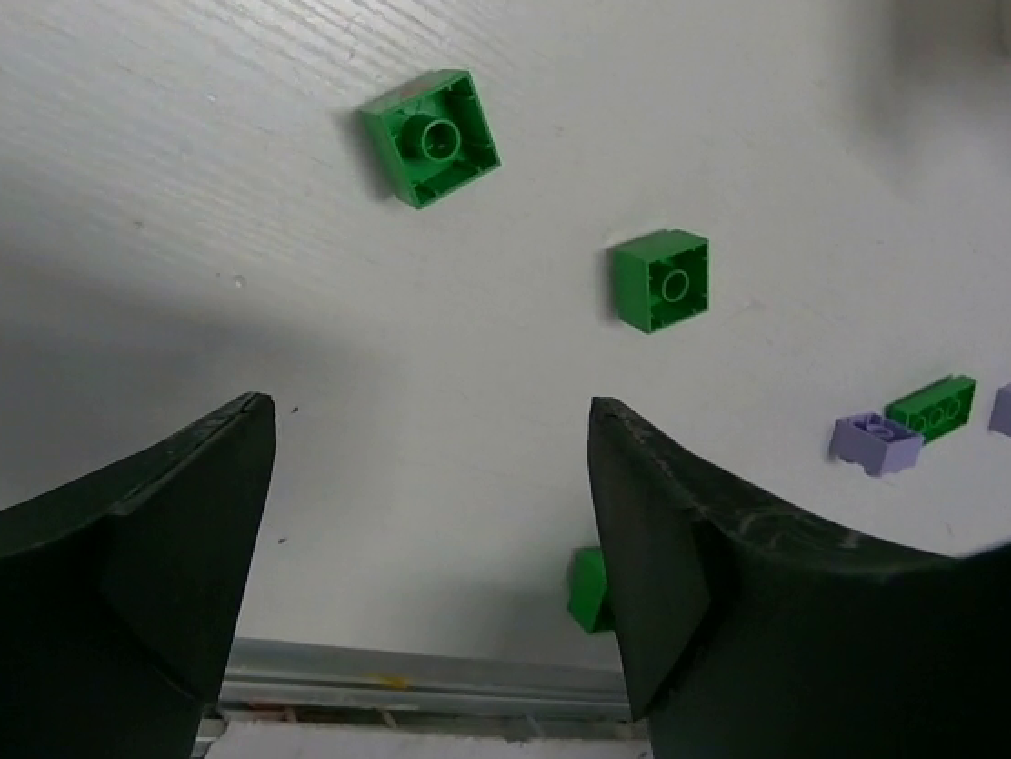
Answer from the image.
To fit around the green brick at column 428, row 128, the fingers should spread 1.4 inches.
Of the lavender brick at column 870, row 441 and the green brick at column 428, row 128, the camera is closer to the green brick.
